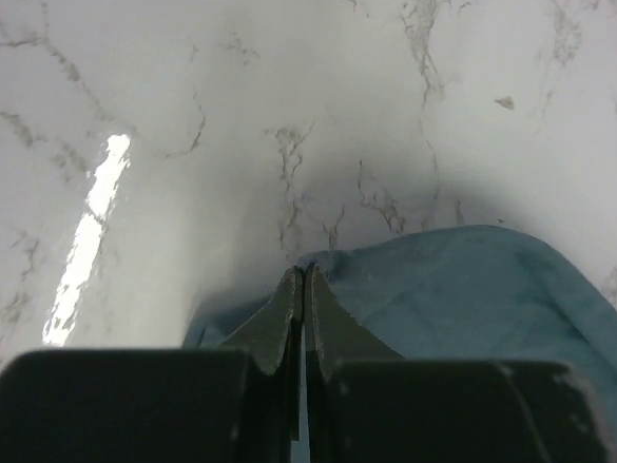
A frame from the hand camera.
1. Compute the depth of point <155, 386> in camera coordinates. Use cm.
Depth: 3 centimeters.
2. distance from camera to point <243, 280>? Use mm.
It's 191 millimeters away.
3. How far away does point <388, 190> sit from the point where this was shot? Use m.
0.20 meters, roughly.
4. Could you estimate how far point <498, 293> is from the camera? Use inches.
Roughly 9 inches.
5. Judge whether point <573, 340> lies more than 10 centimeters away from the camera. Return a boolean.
True
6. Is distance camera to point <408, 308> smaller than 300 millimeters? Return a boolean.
True
